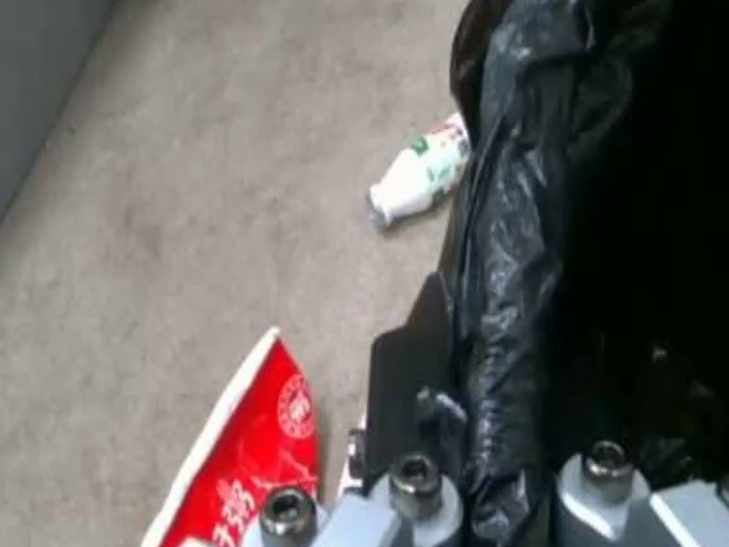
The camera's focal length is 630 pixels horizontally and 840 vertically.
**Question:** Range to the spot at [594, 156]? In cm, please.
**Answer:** 12.7 cm

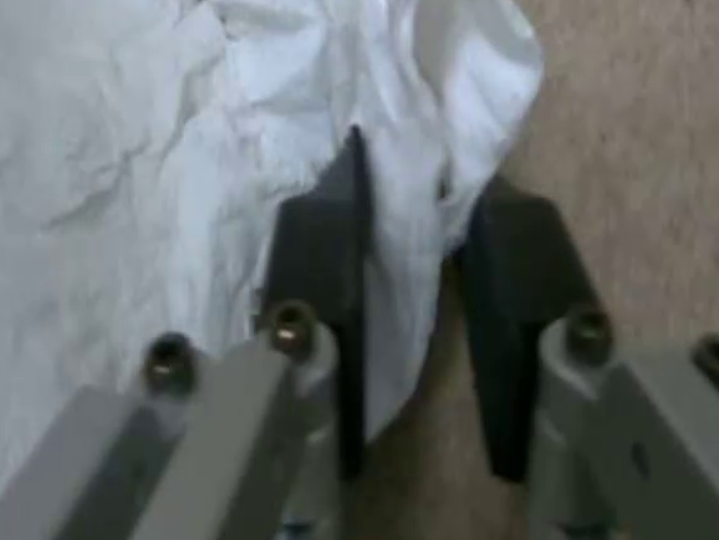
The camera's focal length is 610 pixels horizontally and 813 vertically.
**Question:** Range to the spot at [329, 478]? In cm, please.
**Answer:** 9.2 cm

